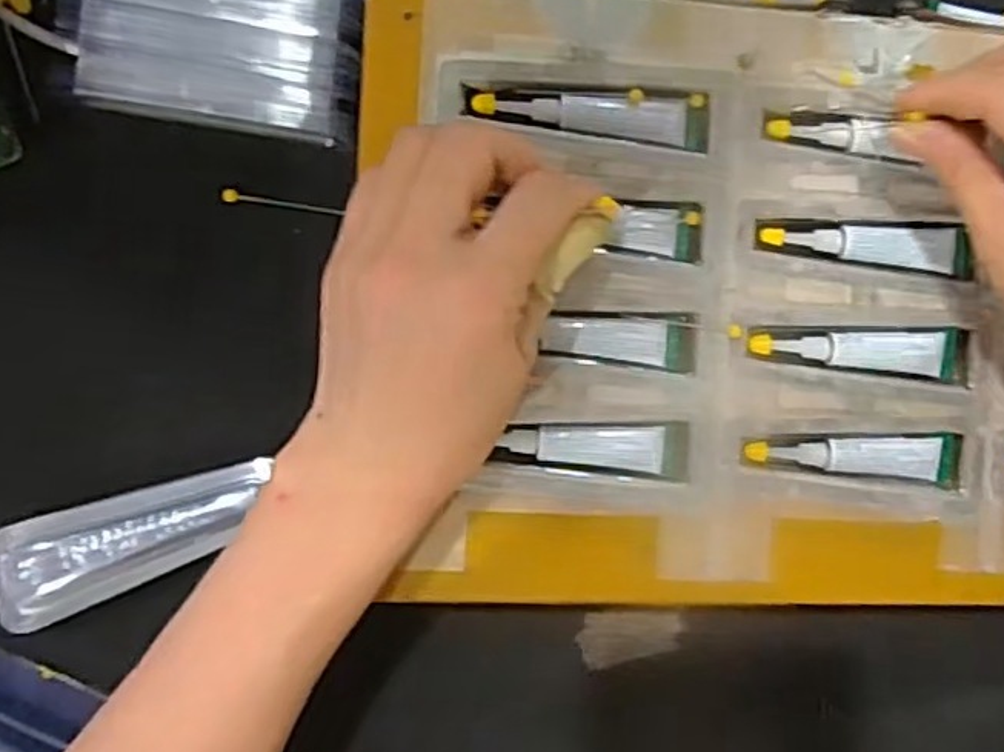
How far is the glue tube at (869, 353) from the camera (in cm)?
35.2
